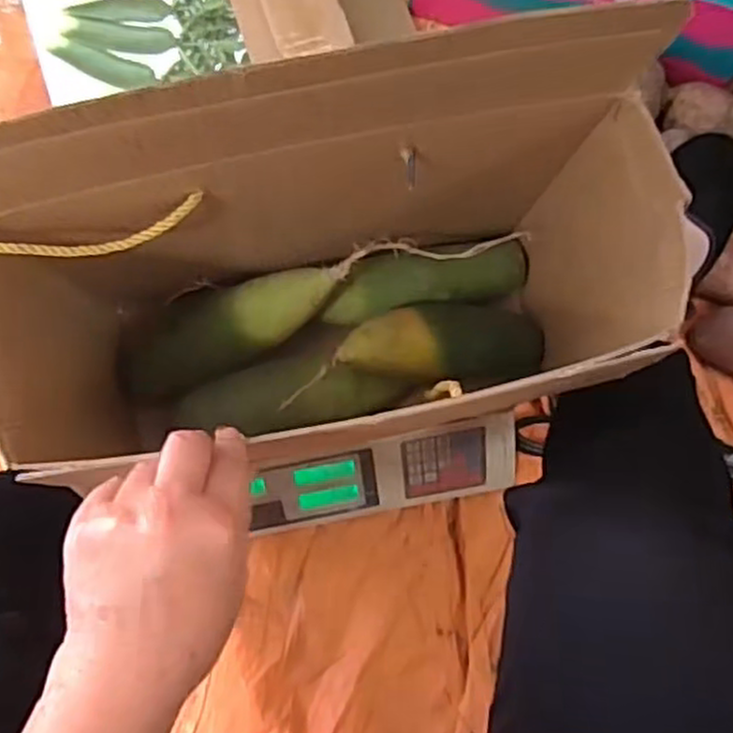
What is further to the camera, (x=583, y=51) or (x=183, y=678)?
(x=583, y=51)

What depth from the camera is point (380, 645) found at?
27.37 inches

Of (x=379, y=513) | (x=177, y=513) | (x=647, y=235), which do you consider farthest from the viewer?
(x=379, y=513)

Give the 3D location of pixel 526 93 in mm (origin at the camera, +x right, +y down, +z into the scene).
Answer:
(81, -141, 393)

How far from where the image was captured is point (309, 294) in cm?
57.7

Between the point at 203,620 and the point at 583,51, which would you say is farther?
the point at 583,51

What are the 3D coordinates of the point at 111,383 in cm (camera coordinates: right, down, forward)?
(-20.9, 1.5, 59.6)

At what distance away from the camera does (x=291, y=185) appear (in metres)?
0.460

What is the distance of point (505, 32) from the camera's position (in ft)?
1.059

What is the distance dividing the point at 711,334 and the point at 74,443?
58.2 cm

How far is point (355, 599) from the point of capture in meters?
0.715

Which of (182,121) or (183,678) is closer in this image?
(183,678)

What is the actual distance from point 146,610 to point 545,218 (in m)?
0.410

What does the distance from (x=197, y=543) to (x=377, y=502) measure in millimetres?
435

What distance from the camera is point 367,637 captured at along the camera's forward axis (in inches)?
27.63

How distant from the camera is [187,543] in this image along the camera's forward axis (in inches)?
11.37

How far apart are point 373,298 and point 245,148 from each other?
23.9cm

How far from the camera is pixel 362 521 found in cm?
72.9

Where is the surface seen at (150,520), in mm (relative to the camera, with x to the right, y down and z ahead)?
(-86, 60, 287)

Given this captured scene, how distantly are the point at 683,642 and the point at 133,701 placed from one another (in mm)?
268

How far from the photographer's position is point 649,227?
0.431 m

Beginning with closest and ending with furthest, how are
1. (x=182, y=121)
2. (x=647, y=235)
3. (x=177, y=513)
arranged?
(x=177, y=513) < (x=182, y=121) < (x=647, y=235)

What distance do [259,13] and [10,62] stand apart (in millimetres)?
335
